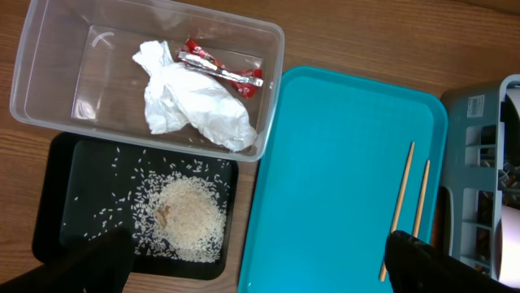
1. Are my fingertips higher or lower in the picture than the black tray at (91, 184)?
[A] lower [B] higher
[A]
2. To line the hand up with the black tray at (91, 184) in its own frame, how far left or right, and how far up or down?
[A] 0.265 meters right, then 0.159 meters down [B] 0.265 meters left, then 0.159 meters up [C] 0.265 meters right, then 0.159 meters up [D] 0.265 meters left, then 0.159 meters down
[D]
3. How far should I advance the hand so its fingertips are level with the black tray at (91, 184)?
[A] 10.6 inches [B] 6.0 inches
[A]
